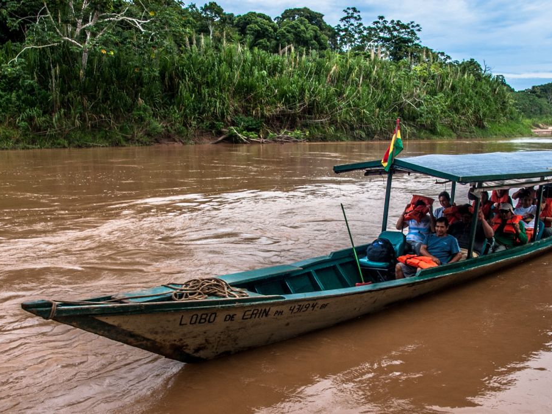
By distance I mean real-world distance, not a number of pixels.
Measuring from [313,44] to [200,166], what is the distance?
2512 cm

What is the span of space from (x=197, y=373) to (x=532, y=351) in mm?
2769

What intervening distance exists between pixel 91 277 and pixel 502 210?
16.3ft

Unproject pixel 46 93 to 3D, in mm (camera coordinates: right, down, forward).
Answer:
(-7866, -3900, 18583)

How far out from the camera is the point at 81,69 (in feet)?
62.3

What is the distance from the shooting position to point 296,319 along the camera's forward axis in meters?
4.09

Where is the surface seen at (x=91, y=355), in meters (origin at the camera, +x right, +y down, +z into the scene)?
(-1.41, 1.14, 4.14)

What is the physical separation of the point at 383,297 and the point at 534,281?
8.28 feet

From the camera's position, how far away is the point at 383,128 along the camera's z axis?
25.9 meters

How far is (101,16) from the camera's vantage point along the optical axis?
60.4 ft

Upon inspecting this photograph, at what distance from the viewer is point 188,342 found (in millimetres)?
3623

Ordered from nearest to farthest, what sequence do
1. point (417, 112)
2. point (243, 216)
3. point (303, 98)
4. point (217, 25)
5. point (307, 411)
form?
point (307, 411)
point (243, 216)
point (303, 98)
point (417, 112)
point (217, 25)

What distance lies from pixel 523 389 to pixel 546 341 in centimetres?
96

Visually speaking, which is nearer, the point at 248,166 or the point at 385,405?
the point at 385,405

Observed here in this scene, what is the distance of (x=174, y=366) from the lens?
156 inches

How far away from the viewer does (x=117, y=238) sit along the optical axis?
297 inches

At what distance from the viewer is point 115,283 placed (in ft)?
18.8

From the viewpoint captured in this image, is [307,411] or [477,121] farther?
[477,121]

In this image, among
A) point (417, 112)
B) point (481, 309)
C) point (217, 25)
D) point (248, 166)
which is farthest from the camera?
point (217, 25)

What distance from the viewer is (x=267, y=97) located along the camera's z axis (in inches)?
859

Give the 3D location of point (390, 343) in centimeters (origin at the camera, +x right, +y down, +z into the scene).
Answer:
(98, 117, 439)

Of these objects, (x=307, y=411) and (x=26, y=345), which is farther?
(x=26, y=345)

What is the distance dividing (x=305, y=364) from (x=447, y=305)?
1973 millimetres
